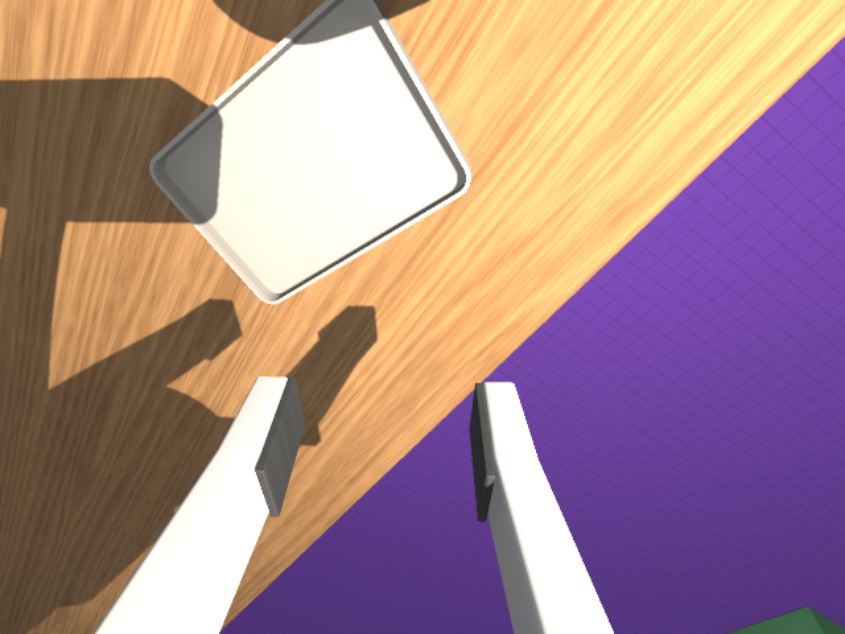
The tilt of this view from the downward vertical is 33 deg.
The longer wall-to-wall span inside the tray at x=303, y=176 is 0.138 meters.
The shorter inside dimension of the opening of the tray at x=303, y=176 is 0.092 meters.
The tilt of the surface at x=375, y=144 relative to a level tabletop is 0 deg.
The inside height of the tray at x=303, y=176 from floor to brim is 0.009 meters.
